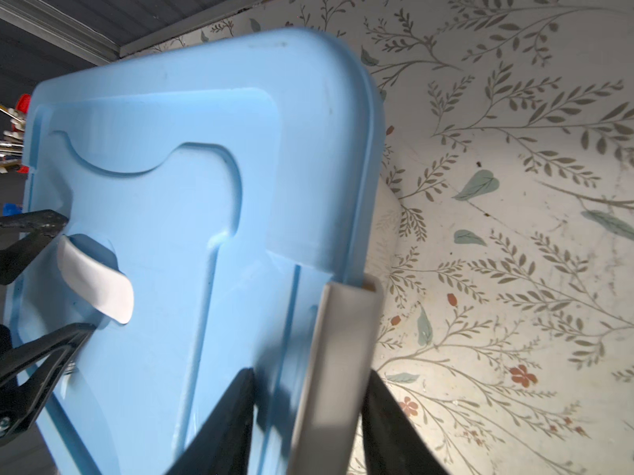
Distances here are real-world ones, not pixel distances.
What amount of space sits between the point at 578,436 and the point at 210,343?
0.793ft

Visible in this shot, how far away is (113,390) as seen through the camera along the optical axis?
141 mm

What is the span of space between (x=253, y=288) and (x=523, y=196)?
20.4cm

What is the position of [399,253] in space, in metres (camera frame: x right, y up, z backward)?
(0.073, -0.013, -0.240)

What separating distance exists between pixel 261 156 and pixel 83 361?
0.173 metres

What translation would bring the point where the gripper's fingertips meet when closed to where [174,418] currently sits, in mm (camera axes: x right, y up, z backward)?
(-57, -24, -19)

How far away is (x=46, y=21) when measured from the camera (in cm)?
48.5

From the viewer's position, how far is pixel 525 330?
0.195 metres

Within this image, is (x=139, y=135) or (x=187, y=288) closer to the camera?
(x=187, y=288)

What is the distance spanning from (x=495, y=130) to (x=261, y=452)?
0.242 m

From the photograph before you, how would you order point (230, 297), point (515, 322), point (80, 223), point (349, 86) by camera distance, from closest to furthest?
point (349, 86) → point (230, 297) → point (80, 223) → point (515, 322)

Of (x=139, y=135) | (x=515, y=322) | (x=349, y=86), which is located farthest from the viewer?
(x=515, y=322)

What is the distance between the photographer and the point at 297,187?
0.262 ft

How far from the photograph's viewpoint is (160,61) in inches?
4.68

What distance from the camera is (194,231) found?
108mm

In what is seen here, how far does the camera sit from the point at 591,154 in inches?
7.11

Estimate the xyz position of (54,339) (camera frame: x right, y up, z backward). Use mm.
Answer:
(-140, -50, -138)

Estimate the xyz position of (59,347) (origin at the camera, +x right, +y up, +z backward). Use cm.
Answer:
(-14.1, -5.6, -14.2)

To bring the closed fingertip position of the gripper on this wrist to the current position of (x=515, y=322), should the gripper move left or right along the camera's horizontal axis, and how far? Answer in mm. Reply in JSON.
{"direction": "right", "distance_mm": 146}

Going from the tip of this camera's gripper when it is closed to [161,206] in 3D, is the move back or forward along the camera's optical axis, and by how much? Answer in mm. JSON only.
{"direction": "forward", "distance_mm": 26}

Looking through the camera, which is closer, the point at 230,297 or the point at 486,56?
the point at 230,297

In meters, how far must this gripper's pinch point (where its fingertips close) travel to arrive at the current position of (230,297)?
0.040

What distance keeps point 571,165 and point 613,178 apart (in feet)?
0.072

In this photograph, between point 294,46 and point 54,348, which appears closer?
point 294,46

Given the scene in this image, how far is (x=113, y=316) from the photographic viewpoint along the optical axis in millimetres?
141

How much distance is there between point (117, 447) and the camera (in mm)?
139

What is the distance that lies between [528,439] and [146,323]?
0.259m
